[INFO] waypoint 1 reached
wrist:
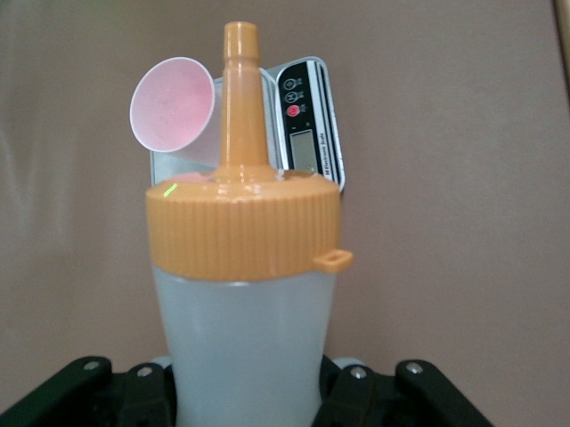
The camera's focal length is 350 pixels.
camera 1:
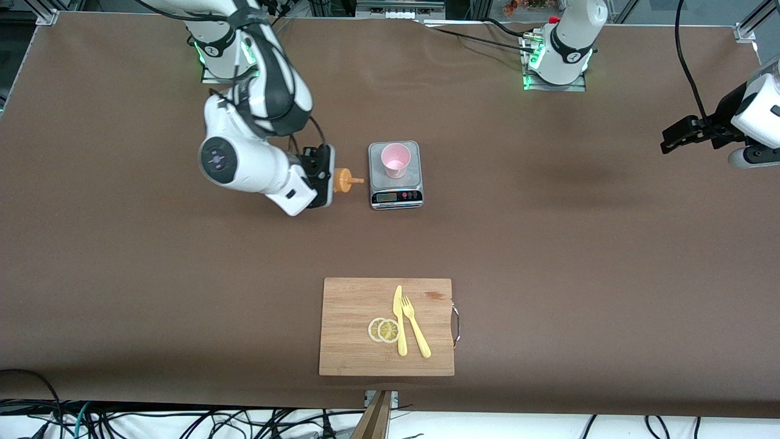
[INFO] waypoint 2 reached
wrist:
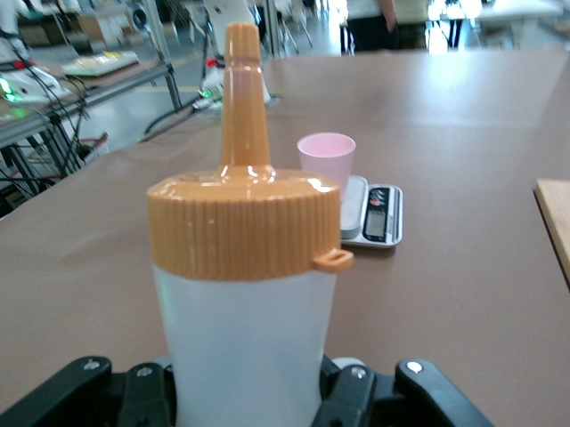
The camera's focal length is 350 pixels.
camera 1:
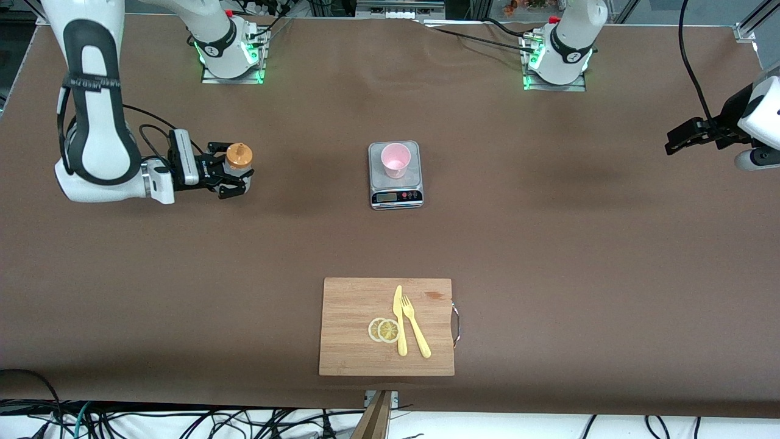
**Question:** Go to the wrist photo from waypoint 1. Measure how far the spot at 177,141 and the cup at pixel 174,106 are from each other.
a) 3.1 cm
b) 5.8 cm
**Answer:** a)

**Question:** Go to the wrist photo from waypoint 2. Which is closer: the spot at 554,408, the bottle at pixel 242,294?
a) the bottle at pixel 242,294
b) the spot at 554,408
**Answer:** a)

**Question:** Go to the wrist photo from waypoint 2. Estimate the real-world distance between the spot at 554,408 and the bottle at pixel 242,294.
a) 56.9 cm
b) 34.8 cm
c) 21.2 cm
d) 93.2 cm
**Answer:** b)

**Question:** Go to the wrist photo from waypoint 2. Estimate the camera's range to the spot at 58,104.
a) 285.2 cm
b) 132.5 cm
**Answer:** b)

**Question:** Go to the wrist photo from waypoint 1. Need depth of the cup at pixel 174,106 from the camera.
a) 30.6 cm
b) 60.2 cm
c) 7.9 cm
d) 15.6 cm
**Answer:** a)

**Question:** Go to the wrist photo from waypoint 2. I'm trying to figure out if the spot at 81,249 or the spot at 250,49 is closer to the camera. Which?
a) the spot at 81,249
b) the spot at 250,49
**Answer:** b)

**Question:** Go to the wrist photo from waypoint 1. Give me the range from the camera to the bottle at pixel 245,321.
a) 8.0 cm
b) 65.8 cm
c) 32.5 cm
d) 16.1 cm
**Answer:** a)

